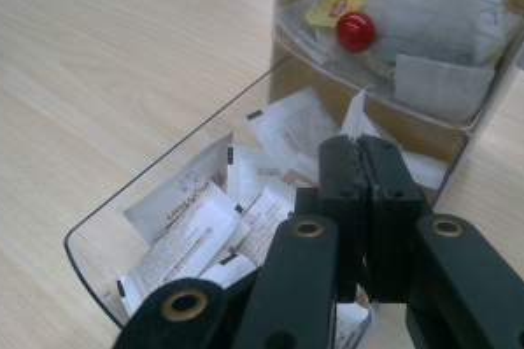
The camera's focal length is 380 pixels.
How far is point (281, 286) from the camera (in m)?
0.056
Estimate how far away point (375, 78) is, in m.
0.176
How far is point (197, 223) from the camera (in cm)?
18.9
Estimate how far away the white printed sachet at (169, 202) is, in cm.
19.3
